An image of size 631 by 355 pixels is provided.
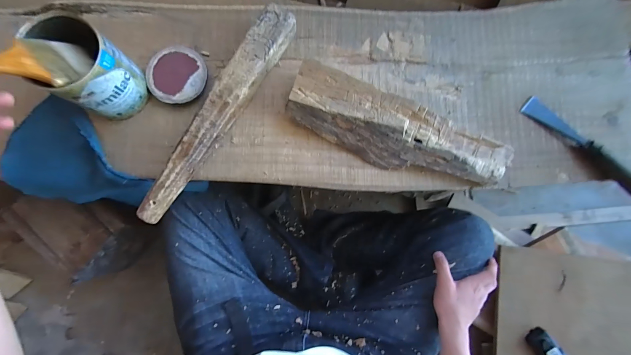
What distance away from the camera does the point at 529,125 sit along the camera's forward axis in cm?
47.0

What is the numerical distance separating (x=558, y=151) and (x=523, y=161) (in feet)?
0.237

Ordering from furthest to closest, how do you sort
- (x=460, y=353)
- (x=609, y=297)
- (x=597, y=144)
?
(x=609, y=297), (x=597, y=144), (x=460, y=353)

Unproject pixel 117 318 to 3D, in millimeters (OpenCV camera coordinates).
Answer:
(-513, 364, 701)

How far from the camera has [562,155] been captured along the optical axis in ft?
1.516

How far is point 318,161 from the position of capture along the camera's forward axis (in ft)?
1.455

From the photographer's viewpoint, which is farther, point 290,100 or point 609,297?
point 609,297

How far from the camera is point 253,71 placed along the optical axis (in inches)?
16.15

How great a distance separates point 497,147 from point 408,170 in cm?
14.6

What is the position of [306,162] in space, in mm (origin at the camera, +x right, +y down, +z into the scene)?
(-14, -24, 442)

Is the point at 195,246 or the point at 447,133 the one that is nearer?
the point at 447,133

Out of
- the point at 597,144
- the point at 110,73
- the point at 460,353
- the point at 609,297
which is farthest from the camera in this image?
the point at 609,297

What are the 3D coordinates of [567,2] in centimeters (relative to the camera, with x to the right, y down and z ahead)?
(47.8, -33.2, 51.4)

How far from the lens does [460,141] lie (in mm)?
435

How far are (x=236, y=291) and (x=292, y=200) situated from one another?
1.025ft

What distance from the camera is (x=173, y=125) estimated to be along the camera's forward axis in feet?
1.443

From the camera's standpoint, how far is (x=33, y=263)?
0.694 metres

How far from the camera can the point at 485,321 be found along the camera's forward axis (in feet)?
2.196

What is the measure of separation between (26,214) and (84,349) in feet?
1.212

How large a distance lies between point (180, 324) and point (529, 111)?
708 mm

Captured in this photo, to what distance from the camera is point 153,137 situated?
43.4cm

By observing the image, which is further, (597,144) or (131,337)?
(131,337)

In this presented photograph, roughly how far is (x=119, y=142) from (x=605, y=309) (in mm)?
1044
